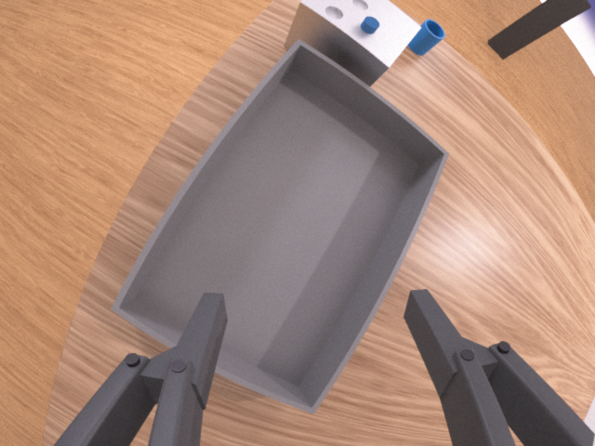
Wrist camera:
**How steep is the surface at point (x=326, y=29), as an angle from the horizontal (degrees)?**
90°.

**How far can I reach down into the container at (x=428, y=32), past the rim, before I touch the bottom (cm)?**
4.4 centimetres.

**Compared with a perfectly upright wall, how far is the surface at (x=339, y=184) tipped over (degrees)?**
90°.

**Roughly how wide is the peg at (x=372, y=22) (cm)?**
1.6 centimetres.

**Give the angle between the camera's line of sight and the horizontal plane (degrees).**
75°.

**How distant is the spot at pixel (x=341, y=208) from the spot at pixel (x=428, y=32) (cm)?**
26.9 centimetres.

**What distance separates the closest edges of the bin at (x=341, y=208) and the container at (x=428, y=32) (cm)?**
15.4 centimetres.

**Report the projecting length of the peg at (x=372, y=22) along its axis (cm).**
1.0 centimetres.

